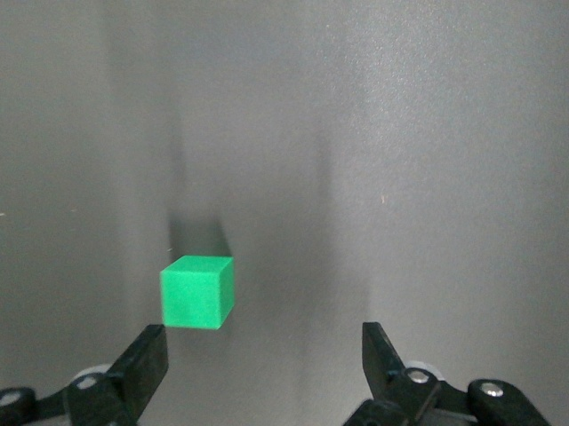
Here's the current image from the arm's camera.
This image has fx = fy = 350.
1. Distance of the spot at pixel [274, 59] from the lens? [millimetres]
214
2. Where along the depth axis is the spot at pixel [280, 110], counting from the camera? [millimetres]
218
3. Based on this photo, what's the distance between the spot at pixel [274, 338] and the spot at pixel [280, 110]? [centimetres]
15
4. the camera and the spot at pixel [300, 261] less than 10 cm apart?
nope
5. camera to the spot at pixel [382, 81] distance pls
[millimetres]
210
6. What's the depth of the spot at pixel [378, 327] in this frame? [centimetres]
14
